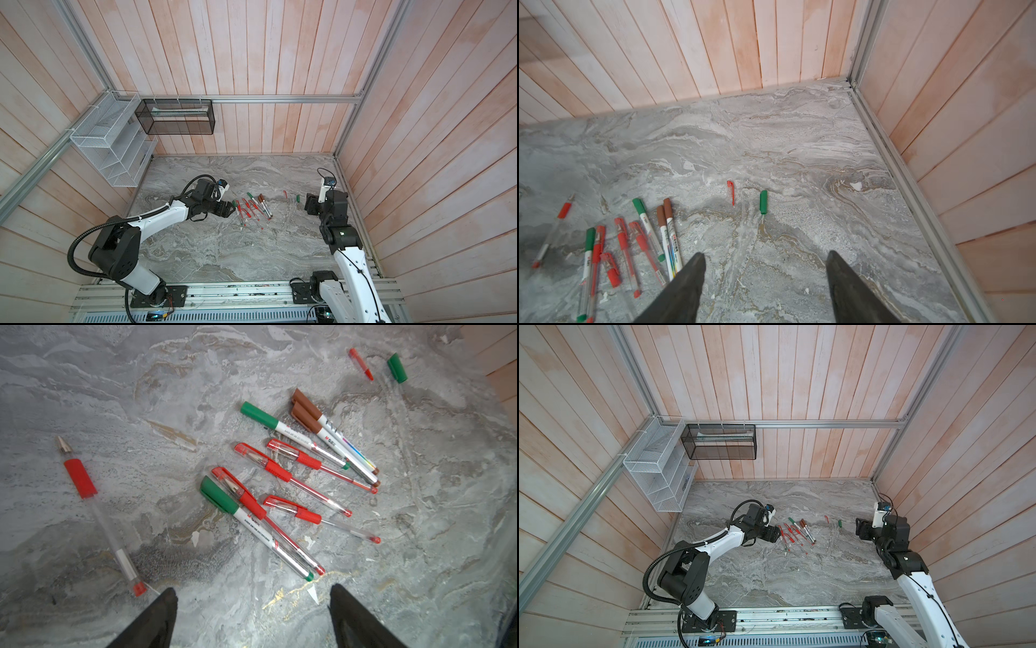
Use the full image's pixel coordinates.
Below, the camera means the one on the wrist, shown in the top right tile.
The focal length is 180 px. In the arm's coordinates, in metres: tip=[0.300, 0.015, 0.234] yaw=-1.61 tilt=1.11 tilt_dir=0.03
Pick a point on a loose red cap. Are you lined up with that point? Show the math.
Loose red cap: pixel (731, 191)
Spot straight below the gripper: (781, 287)
Offset right in the image ≈ -0.092 m
Offset up in the image ≈ 0.153 m
Image right, in the arm's axes = (cos(yaw), sin(yaw)) = (cos(-1.61), sin(-1.61)) = (-0.039, -0.999)
Image up, in the arm's axes = (-sin(yaw), cos(yaw)) = (0.999, -0.039)
Move = offset right × image right + offset up × image up = -0.092 × (-0.039, -0.999) + 0.153 × (0.999, -0.039) = (0.156, 0.086) m
Target = tip + move = (0.300, 0.015) + (0.156, 0.086) = (0.456, 0.101) m
Length of the move = √(0.156² + 0.086²) = 0.178 m
Lined up (within 0.02 m)? 0.178 ≥ 0.02, so no
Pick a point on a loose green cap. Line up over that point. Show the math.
Loose green cap: pixel (763, 202)
Spot straight below the gripper: (781, 287)
Offset right in the image ≈ -0.026 m
Offset up in the image ≈ 0.124 m
Image right, in the arm's axes = (cos(yaw), sin(yaw)) = (cos(-1.61), sin(-1.61)) = (-0.039, -0.999)
Image up, in the arm's axes = (-sin(yaw), cos(yaw)) = (0.999, -0.039)
Move = offset right × image right + offset up × image up = -0.026 × (-0.039, -0.999) + 0.124 × (0.999, -0.039) = (0.125, 0.021) m
Target = tip + move = (0.300, 0.015) + (0.125, 0.021) = (0.425, 0.036) m
Length of the move = √(0.125² + 0.021²) = 0.127 m
Already lined up (within 0.02 m)? 0.127 ≥ 0.02, so no
